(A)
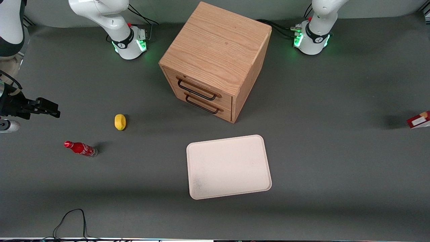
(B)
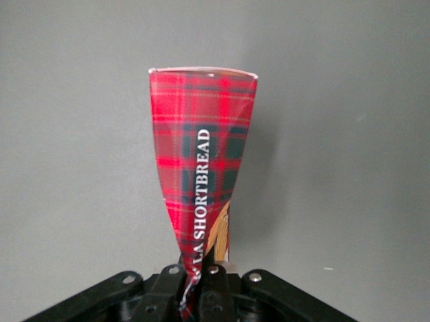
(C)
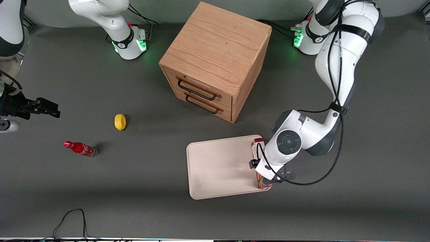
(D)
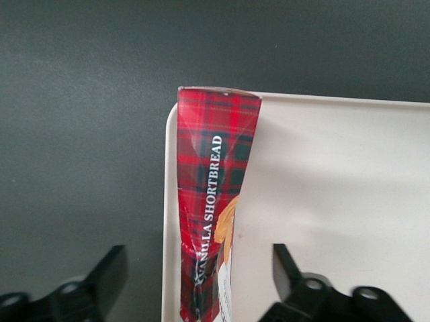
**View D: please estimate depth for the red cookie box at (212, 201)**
The estimated depth of the red cookie box at (212, 201) from the camera is 5.0 inches.

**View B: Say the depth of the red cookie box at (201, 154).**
The picture puts the red cookie box at (201, 154) at a depth of 4.0 inches.

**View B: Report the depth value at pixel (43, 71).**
Pixel (43, 71) has a depth from the camera of 12.6 inches.

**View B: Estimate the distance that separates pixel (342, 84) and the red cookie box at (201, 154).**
The real-world distance between pixel (342, 84) and the red cookie box at (201, 154) is approximately 11.9 inches.

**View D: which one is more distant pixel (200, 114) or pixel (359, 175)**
In terms of distance to the camera, between pixel (200, 114) and pixel (359, 175) the larger belongs to pixel (359, 175).

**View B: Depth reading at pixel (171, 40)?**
As far as I can tell, pixel (171, 40) is 12.6 inches from the camera.

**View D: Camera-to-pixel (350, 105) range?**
Along the camera's viewing axis, pixel (350, 105) is 9.1 inches out.

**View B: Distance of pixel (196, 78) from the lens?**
As far as I can tell, pixel (196, 78) is 3.8 inches from the camera.

